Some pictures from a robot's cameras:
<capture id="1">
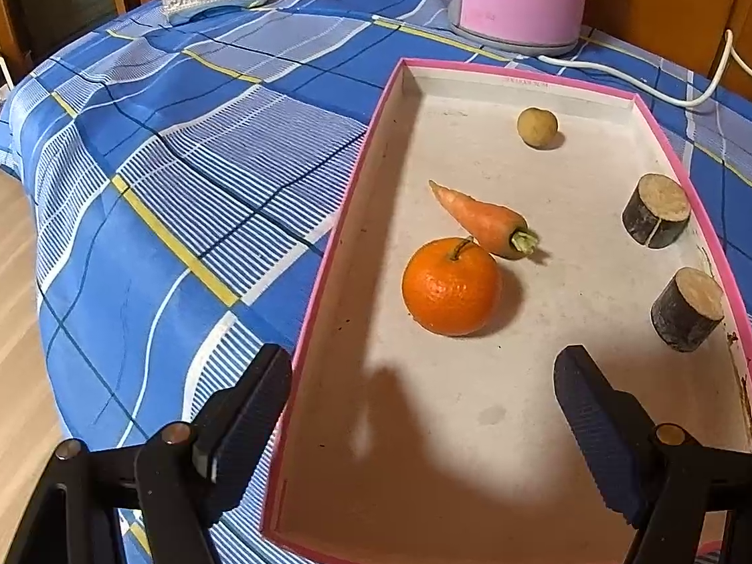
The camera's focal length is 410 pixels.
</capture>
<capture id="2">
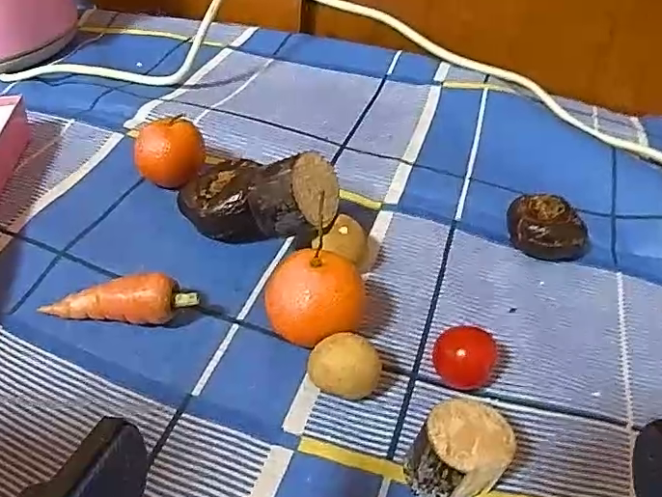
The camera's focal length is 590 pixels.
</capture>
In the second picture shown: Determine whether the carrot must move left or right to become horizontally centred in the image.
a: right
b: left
a

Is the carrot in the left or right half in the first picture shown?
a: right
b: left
a

